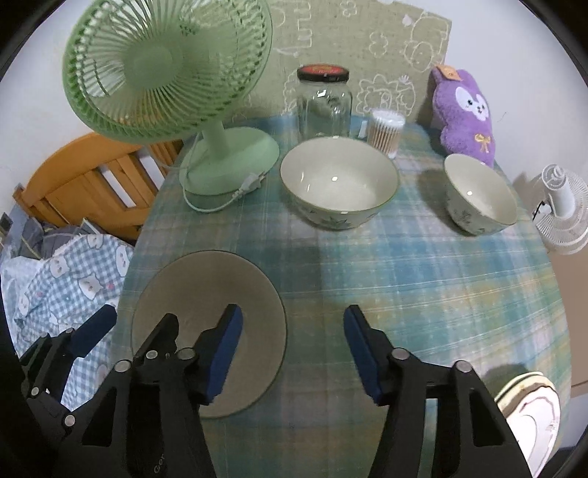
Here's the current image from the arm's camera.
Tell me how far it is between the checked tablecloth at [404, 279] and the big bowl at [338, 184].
5.3 inches
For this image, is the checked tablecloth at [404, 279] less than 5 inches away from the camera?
no
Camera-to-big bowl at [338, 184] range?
10.2 inches
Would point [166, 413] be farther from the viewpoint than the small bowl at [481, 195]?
no
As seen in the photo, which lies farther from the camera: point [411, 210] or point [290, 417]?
point [411, 210]
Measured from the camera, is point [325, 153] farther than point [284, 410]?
yes
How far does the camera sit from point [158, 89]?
5.3 inches
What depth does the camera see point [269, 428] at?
6.2 inches
